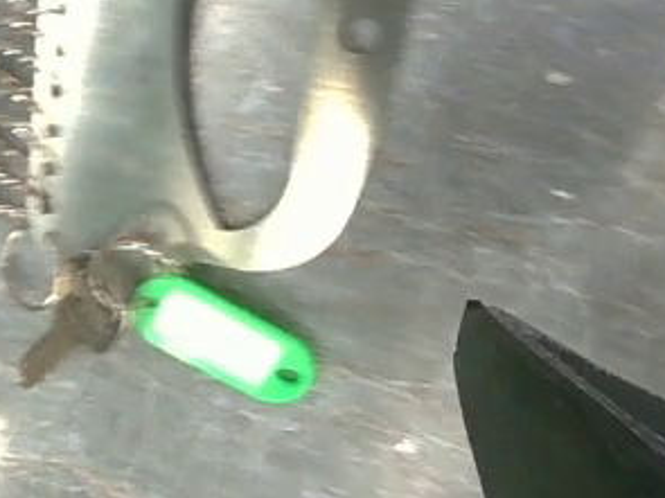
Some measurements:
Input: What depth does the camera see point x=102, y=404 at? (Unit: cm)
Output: roughly 26.1 cm
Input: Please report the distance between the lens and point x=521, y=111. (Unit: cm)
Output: roughly 22.0 cm
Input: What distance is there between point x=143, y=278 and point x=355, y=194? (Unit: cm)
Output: roughly 6.0 cm
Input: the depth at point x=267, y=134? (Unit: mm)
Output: roughly 232 mm
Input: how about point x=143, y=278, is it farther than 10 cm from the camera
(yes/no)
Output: yes
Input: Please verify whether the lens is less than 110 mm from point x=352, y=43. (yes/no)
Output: no
